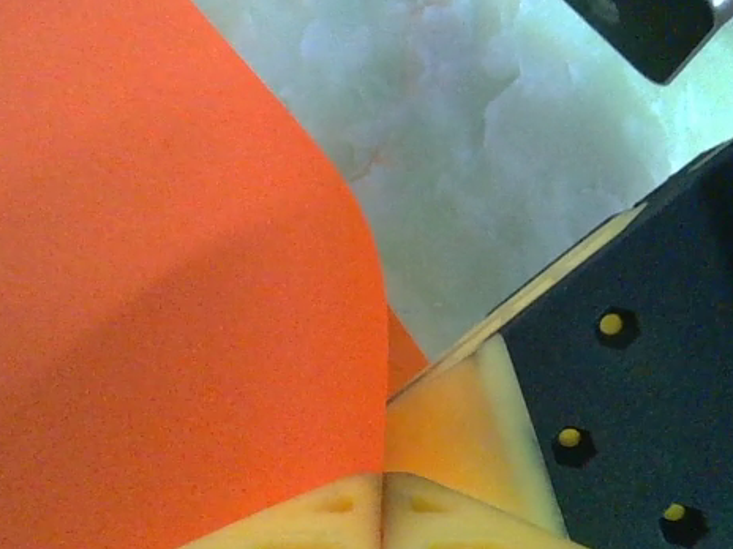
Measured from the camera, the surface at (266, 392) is 119 mm away.
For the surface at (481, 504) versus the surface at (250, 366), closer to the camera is the surface at (481, 504).
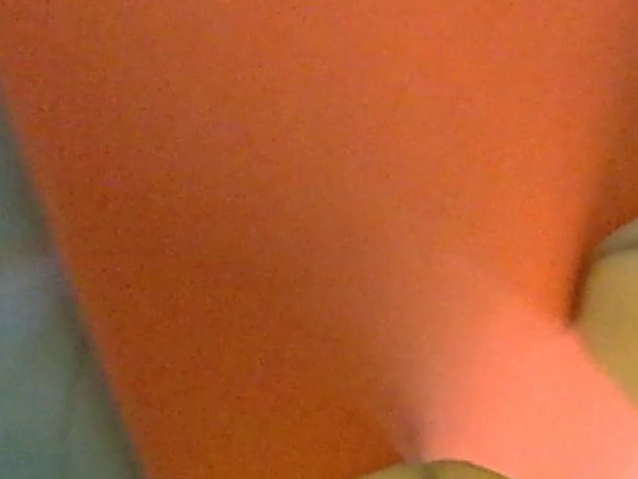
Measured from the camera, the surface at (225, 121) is 67 mm away.
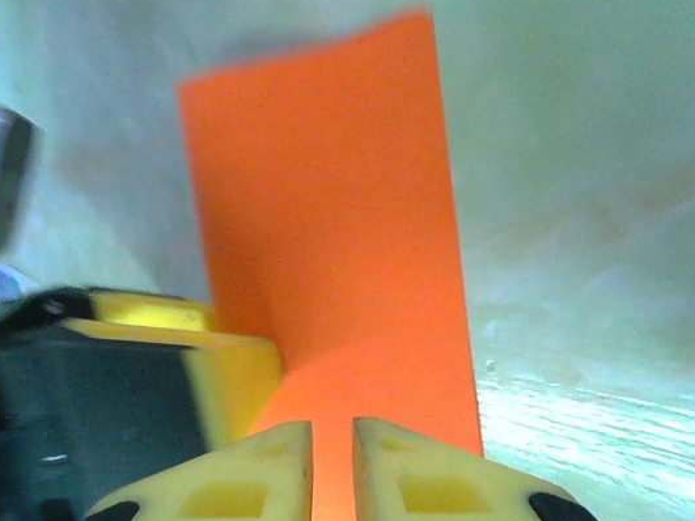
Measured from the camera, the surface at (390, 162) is 147 mm away.
